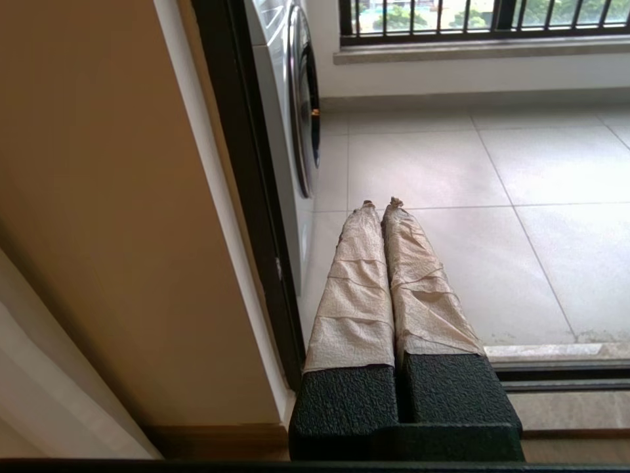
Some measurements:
Pixel x=485, y=199 appears at a camera distance of 1.74 m.
In this image, the depth of pixel x=384, y=21 is roughly 2.38 m.
The estimated distance from pixel x=612, y=177 to pixel x=367, y=111 is 1.31 m.
From the lens, pixel x=94, y=355 is about 0.97 m away.
As far as I can tell, pixel x=367, y=111 is 2.47 m from the camera.
Pixel x=612, y=177 appears at a camera distance of 1.73 m.
The distance from the camera to pixel x=213, y=398 is 1.01 m.
